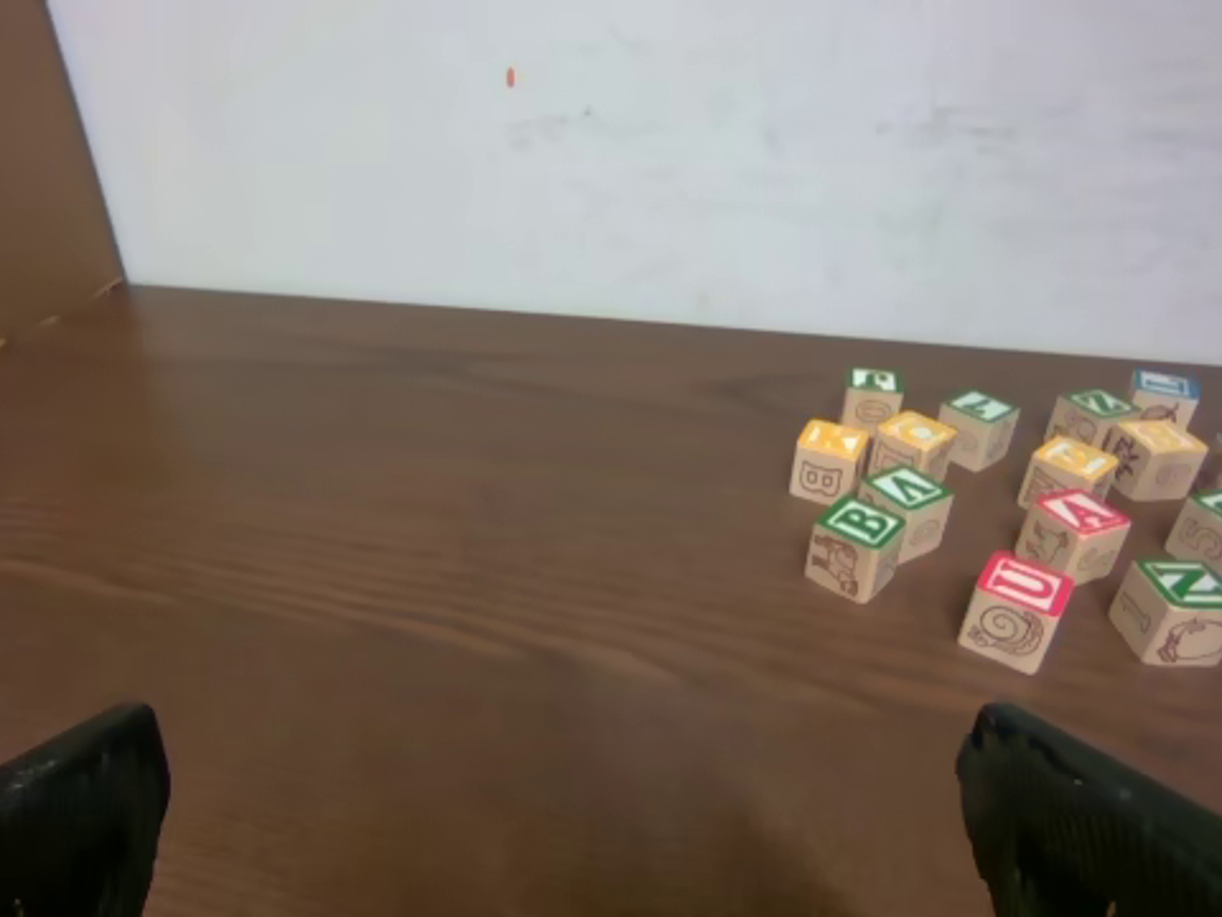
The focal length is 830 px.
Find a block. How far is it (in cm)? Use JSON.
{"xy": [1022, 594], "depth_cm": 31.3}
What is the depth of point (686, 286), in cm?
60.6
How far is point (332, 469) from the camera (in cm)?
45.3
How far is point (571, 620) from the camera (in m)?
0.350
